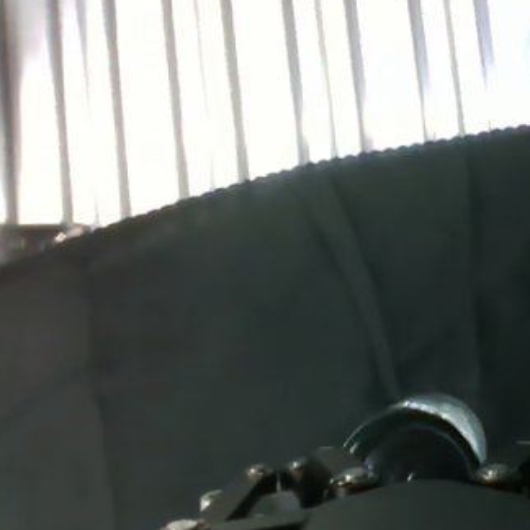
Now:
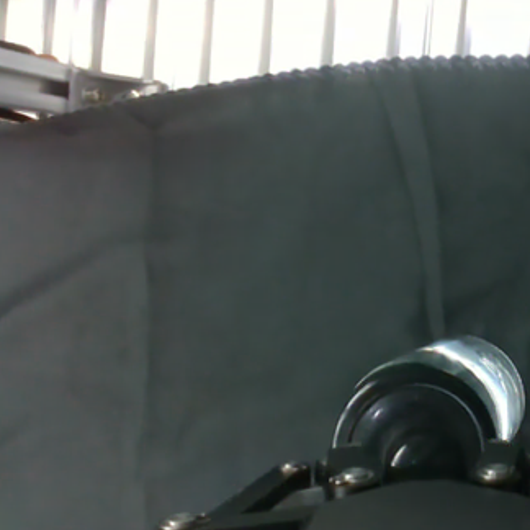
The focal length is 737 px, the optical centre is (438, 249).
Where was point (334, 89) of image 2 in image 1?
[255, 198]
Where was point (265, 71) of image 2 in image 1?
[187, 196]
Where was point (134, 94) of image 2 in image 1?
[58, 239]
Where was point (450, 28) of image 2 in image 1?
[353, 130]
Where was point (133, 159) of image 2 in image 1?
[64, 300]
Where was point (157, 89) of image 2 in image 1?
[81, 230]
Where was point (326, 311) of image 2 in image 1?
[284, 402]
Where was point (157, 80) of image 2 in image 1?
[79, 223]
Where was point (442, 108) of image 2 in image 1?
[359, 198]
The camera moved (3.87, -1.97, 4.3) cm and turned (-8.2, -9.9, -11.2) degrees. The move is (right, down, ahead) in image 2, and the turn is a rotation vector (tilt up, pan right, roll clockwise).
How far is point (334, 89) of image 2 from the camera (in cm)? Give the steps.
In image 1: (255, 198)
Lens distortion: small
With the camera's turn undone = (255, 198) rotated by (8.2, 9.9, 11.2) degrees = (406, 71)
Parallax in x = 406 − 334 = 72 px
Pixels from centre = 406 − 438 = -32 px
Depth = (focal length × move right − pixels from centre × move ahead) ÷ parallax = (737 × 3.87 − (-32) × 4.3) ÷ 72 = (2852.19 − (-137.6)) ÷ 72 = 2989.79 ÷ 72 = 41.5 cm
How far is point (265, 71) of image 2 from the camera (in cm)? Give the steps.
In image 1: (187, 196)
Lens distortion: small
With the camera's turn undone = (187, 196) rotated by (8.2, 9.9, 11.2) degrees = (342, 58)
Parallax in x = 342 − 265 = 77 px
Pixels from centre = 342 − 438 = -96 px
Depth = (focal length × move right − pixels from centre × move ahead) ÷ parallax = (737 × 3.87 − (-96) × 4.3) ÷ 77 = (2852.19 − (-412.8)) ÷ 77 = 3264.99 ÷ 77 = 42.4 cm
